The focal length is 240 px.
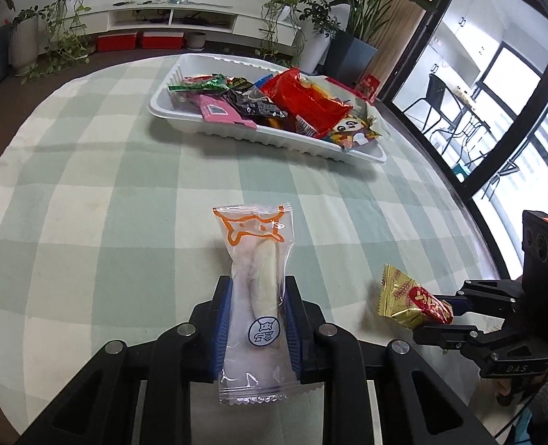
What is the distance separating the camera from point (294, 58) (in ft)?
6.067

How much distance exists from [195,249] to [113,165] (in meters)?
0.110

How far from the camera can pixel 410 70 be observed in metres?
1.994

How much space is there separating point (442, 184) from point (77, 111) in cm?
62.2

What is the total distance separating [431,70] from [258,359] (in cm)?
335.9

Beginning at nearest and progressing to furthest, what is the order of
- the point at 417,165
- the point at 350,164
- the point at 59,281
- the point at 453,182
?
1. the point at 59,281
2. the point at 350,164
3. the point at 417,165
4. the point at 453,182

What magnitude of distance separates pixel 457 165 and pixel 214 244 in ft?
8.631

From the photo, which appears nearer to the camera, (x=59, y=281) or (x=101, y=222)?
(x=59, y=281)

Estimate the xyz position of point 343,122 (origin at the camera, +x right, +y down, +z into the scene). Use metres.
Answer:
(0.082, -0.116, 0.257)

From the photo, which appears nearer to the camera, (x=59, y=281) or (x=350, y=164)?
(x=59, y=281)

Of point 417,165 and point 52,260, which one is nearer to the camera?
point 52,260

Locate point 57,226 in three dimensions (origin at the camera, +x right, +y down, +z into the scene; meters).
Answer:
(-0.159, 0.003, 0.126)

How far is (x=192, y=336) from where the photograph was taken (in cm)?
7.1

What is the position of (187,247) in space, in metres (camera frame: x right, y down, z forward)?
(-0.060, 0.017, 0.160)

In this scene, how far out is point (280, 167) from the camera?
0.797 ft

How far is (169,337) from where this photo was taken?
2.69 inches

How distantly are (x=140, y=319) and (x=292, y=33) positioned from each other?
220.8 centimetres

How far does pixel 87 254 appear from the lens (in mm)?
127

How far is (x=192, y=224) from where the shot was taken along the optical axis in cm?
17.1

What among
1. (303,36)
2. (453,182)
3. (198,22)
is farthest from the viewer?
(453,182)

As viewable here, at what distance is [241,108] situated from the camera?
0.221 m

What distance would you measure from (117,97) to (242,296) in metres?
0.291

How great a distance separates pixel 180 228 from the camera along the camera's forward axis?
0.543 feet
